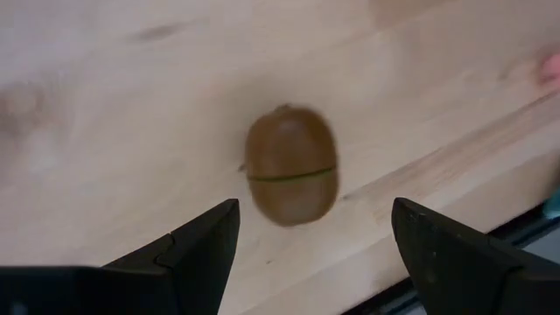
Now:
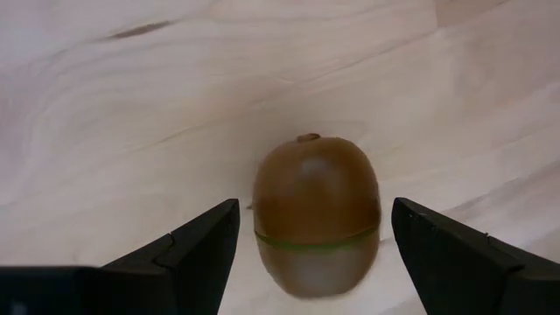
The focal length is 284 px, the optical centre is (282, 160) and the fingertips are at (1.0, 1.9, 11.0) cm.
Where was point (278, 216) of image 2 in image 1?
[262, 160]
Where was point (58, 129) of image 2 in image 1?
[96, 107]
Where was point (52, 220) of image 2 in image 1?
[88, 181]
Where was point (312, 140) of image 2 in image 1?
[287, 108]
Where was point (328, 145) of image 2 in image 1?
[298, 111]
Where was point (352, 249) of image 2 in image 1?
[318, 181]
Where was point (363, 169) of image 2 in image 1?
[325, 126]
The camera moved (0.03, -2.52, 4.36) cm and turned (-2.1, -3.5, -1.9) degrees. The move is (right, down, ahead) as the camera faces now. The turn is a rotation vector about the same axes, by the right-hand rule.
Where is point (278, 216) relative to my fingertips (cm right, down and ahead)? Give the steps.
In image 1: (262, 160)
Lens distortion: small
With the camera's turn undone = (262, 160) rotated by (2.1, 3.5, 1.9) degrees = (280, 149)
Parallax in y = 149 - 216 = -67 px
Pixels from centre = 149 - 160 = -11 px
Depth = (focal length · move down - pixels from centre · move ahead) / parallax = (284 · (-2.52) - (-11) · 4.36) / (-67) = (-715.68 - (-47.96)) / (-67) = -667.72 / (-67) = 10.0 cm
Right of the camera = (x - centre x) · depth / focal length = (278 - 282) · 10.0 / 284 = -0.1 cm
Down from the camera = (y - centre y) · depth / focal length = (216 - 160) · 10.0 / 284 = 2.0 cm
Offset = (right, down, depth) - fingertips = (-0.1, 2.0, 10.0) - (1.0, 1.9, 11.0) = (-1.1, 0.1, -1.0) cm
If I closed now, would that point be between the fingertips? yes
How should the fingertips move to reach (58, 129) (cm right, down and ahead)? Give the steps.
In image 1: (96, 107)
Lens distortion: small
With the camera's turn undone = (96, 107) rotated by (2.1, 3.5, 1.9) degrees = (120, 93)
Parallax in x = 120 - 58 = 62 px
Pixels from centre = 120 - 282 = -162 px
Depth = (focal length · move right - pixels from centre · move ahead) / parallax = (284 · 0.03 - (-162) · 4.36) / 62 = (8.52 - (-706.32)) / 62 = 714.84 / 62 = 11.5 cm
Right of the camera = (x - centre x) · depth / focal length = (58 - 282) · 11.5 / 284 = -9.1 cm
Down from the camera = (y - centre y) · depth / focal length = (129 - 160) · 11.5 / 284 = -1.3 cm
Offset = (right, down, depth) - fingertips = (-9.1, -1.3, 11.5) - (1.0, 1.9, 11.0) = (-10.1, -3.2, 0.5) cm
If I closed now, would that point be between the fingertips? no
